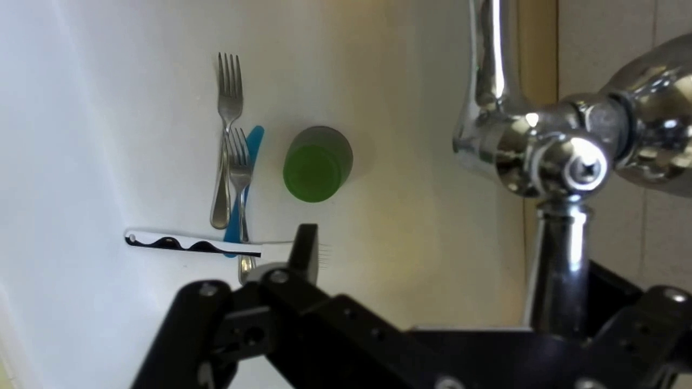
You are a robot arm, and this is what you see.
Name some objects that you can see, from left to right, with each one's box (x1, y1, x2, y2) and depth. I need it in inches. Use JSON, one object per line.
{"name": "silver fork", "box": [210, 52, 243, 229], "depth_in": 18.3}
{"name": "blue knife", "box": [224, 126, 264, 258], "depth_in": 18.7}
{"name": "silver fork", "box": [226, 128, 255, 285], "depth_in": 19.0}
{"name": "green cup", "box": [283, 126, 353, 203], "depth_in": 15.1}
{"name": "chrome faucet", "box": [453, 0, 692, 339], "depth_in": 6.6}

